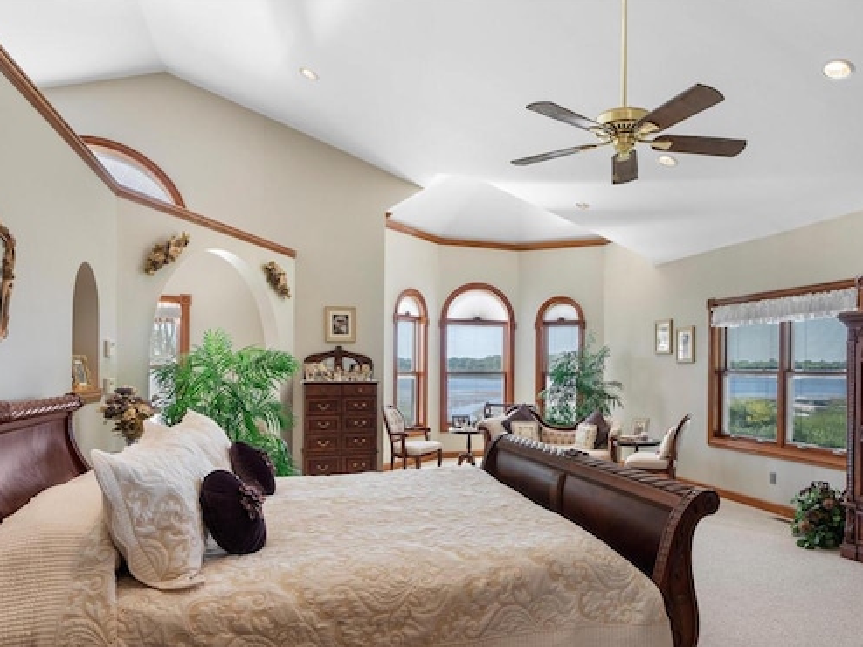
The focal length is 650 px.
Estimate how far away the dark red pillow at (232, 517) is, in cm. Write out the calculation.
Opposite edges: (229, 471), (229, 554)
Real span ~ 27.3 cm
Span in pixels = 554 - 471 = 83 px
Distance from the camera = focal length * real span / span in pixels = 650 * 27.3 / 83 = 213.8 cm
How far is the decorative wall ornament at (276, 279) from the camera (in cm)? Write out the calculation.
Opposite edges: (272, 260), (284, 298)
Real span ~ 40.3 cm
Span in pixels = sqrt((284 - 272)**2 + (298 - 260)**2) = 40 px
Distance from the camera = focal length * real span / span in pixels = 650 * 40.3 / 40 = 654.9 cm
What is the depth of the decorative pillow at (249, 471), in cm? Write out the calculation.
Opposite edges: (229, 449), (276, 483)
Real span ~ 27.2 cm
Span in pixels = sqrt((276 - 229)**2 + (483 - 449)**2) = 58 px
Distance from the camera = focal length * real span / span in pixels = 650 * 27.2 / 58 = 304.8 cm
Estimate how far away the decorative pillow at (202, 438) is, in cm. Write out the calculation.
Opposite edges: (179, 422), (231, 469)
Real span ~ 30.6 cm
Span in pixels = sqrt((231 - 179)**2 + (469 - 422)**2) = 70 px
Distance from the camera = focal length * real span / span in pixels = 650 * 30.6 / 70 = 284.1 cm
